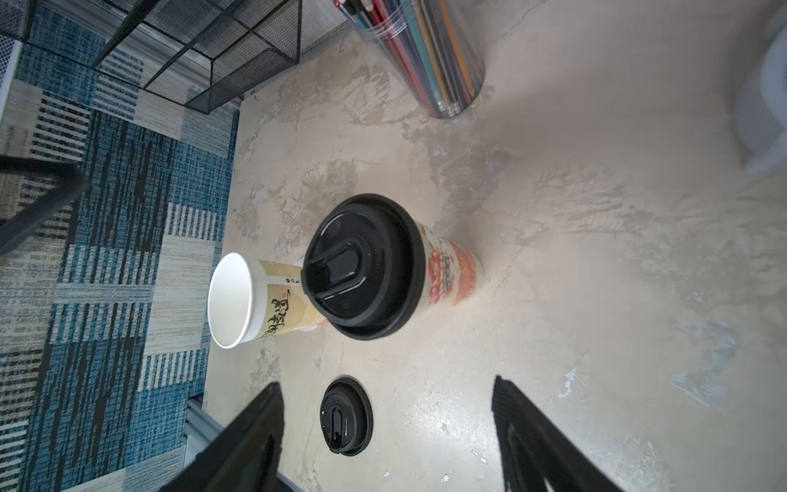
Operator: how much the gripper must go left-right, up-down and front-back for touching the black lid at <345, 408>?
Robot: left 0.059 metres, then down 0.260 metres, then forward 0.175 metres
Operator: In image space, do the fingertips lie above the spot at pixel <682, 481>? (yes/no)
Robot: yes
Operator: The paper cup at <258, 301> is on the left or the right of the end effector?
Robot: left
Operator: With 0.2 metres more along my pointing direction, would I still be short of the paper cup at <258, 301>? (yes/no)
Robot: no
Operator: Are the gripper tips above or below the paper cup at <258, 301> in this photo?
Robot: below
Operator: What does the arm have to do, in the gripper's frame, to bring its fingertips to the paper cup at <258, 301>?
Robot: left 0.125 metres, then down 0.075 metres, then forward 0.148 metres
